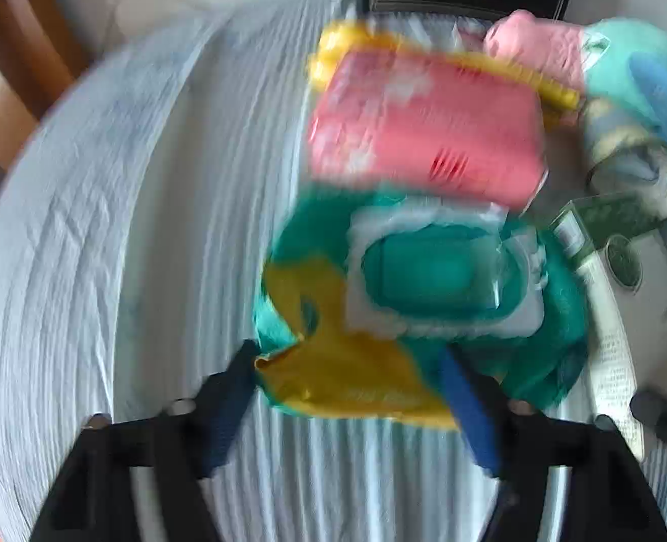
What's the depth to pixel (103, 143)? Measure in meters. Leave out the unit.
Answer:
0.222
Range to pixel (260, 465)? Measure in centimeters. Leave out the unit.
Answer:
12.2
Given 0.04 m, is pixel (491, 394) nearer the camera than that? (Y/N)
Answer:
N
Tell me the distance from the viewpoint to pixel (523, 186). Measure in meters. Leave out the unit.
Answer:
0.118
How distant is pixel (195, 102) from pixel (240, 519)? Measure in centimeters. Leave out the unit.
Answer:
29.5
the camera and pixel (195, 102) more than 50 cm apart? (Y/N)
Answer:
N
